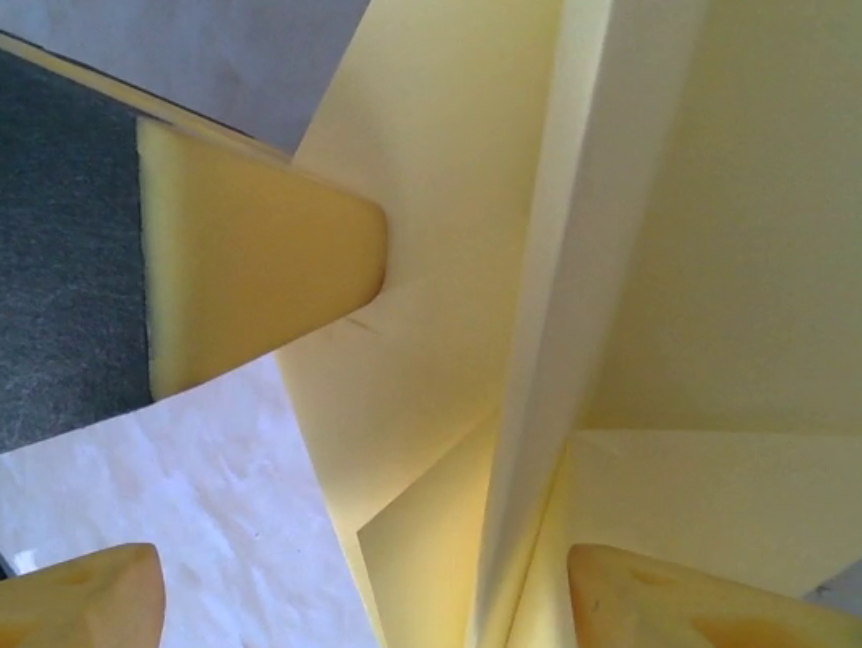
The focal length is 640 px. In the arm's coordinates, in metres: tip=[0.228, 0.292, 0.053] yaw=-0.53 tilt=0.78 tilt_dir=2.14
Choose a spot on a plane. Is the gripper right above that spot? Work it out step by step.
Plane: pixel (489, 185)
Where the gripper would land: (488, 505)
Offset right in the picture ~ -0.003 m
Offset up in the picture ~ 0.060 m
Picture right, in the arm's axes = (cos(yaw), sin(yaw)) = (cos(-0.53), sin(-0.53)) = (0.863, -0.506)
Picture up, in the arm's axes = (-sin(yaw), cos(yaw)) = (0.506, 0.863)
Move = offset right * picture right + offset up * picture up = -0.003 * (0.863, -0.506) + 0.060 * (0.506, 0.863) = (0.028, 0.053) m
New position = tip + move = (0.228, 0.292) + (0.028, 0.053) = (0.256, 0.345) m
Distance to move = sqrt(0.028**2 + 0.053**2) = 0.060 m
Lined up (within 0.02 m)? 0.060 >= 0.02, so no
